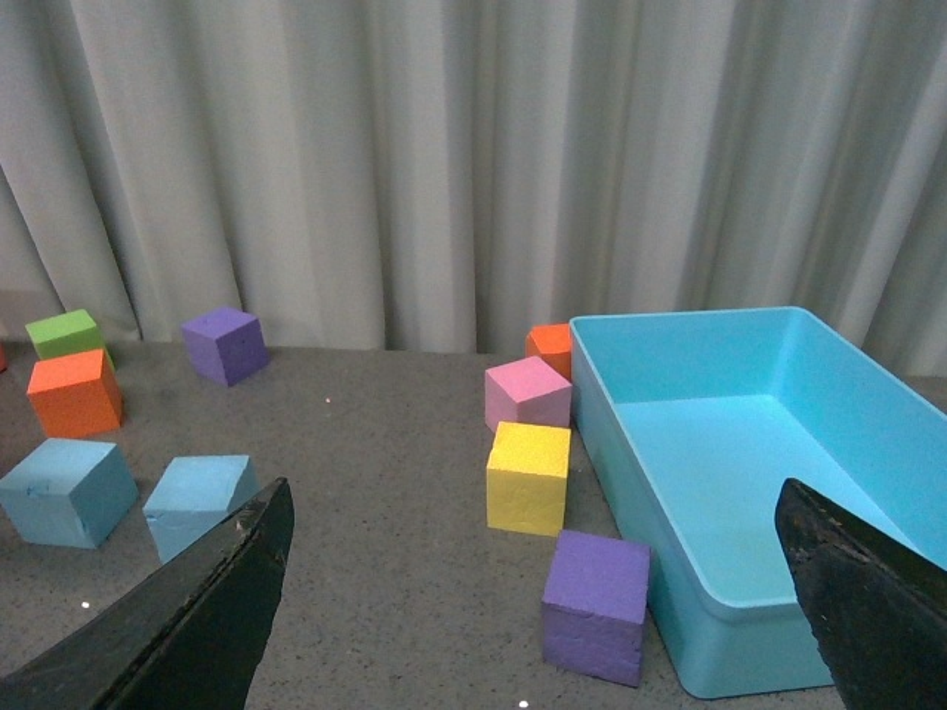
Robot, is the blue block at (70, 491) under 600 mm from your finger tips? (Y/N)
Y.
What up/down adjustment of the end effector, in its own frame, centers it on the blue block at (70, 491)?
221 mm down.
